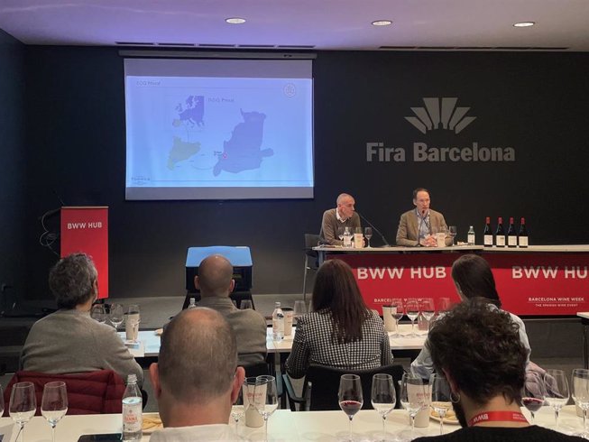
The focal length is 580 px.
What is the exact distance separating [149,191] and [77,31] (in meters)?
2.13

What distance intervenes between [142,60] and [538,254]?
17.6ft

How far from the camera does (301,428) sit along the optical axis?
1.99 metres

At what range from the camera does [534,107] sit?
8281 mm

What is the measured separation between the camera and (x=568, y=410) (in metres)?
2.18

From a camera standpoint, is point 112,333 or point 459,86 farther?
point 459,86

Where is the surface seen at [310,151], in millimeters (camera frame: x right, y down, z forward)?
(221, -952, 7918)

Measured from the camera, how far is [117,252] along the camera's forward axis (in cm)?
775

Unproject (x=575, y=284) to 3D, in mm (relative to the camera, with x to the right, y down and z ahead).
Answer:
(2902, 656, 5986)

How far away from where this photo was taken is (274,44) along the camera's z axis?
755 cm

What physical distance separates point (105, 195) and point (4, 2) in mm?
2701

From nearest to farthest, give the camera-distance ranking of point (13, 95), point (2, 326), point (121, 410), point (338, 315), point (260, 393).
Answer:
1. point (260, 393)
2. point (121, 410)
3. point (338, 315)
4. point (2, 326)
5. point (13, 95)

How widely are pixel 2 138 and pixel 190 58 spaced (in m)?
2.52

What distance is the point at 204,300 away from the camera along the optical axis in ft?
10.2

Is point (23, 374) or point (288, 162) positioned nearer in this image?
point (23, 374)

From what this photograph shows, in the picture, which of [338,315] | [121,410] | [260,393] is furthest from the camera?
[338,315]

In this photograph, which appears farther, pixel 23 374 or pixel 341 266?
pixel 341 266

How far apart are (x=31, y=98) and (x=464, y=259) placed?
6.48m

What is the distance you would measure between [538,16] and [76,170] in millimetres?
5918

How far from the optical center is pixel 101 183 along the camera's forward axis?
766cm

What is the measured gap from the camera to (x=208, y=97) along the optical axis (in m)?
7.70

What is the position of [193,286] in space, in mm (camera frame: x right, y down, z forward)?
(-988, 640, 5686)

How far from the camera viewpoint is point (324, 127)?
26.3 feet
